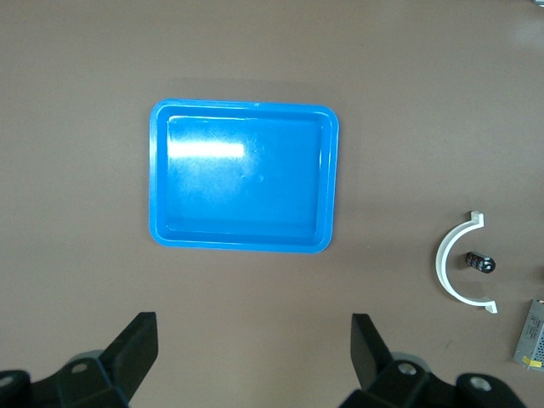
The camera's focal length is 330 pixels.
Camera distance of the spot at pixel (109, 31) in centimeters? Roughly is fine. 59 centimeters.
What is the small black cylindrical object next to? a white curved piece
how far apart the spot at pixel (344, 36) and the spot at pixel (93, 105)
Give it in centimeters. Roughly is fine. 47 centimeters.
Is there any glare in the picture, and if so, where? yes, on the blue surface
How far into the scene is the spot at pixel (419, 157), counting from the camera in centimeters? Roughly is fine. 61 centimeters.
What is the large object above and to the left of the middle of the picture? an empty tray
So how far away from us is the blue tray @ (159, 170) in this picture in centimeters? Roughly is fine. 60 centimeters.
